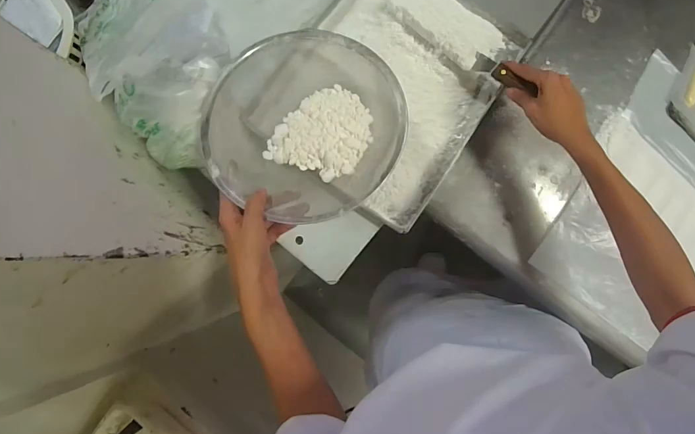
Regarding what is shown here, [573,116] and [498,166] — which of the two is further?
[498,166]

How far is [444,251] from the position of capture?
1223 millimetres

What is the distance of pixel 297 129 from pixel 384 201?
15.3cm

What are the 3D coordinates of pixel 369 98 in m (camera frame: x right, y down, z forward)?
(0.028, -0.155, 0.516)

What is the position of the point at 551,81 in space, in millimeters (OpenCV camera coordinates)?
(232, -150, 398)

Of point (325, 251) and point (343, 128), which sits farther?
point (325, 251)

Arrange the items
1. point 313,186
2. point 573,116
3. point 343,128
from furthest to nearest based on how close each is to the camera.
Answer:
point 313,186 → point 343,128 → point 573,116

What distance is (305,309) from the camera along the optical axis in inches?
49.86

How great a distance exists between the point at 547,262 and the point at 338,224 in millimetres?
304

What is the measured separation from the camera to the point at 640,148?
51.0 cm

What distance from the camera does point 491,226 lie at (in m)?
0.548

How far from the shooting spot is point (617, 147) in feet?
1.689

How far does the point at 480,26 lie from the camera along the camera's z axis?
0.532 m

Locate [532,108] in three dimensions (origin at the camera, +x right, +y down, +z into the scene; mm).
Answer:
(211, -121, 415)

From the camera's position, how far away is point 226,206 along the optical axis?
0.439 meters

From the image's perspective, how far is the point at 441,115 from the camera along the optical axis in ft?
1.760

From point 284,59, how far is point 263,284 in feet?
0.985

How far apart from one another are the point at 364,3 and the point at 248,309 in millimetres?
469

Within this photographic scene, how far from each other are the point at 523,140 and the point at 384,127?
0.211 m

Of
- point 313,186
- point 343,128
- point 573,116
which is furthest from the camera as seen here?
point 313,186

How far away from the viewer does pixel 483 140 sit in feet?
1.796

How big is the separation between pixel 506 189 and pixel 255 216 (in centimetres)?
34.8
